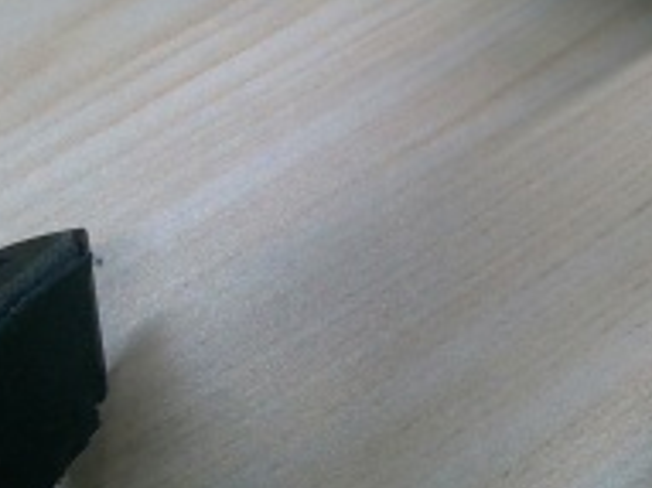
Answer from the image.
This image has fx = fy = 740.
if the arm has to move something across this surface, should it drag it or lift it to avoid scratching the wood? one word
Lift
Depth estimate for the table at <356, 141>, please. (in centimetres) Roughly is fine.
Maybe 12 cm.
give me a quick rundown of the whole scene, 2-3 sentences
The view is mostly a light wooden surface with grain running diagonally. A dark, angular piece pokes in at the lower left, possibly part of the gripper, and there's a shadowy area in the top right corner. The image is soft and a bit blurry, and nothing else is clearly visible on the wood.
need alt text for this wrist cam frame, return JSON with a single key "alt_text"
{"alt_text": "Blurry close-up of a pale wood-grain surface with a dark object at the left edge"}
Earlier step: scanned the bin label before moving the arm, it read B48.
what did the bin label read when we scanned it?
It read B48
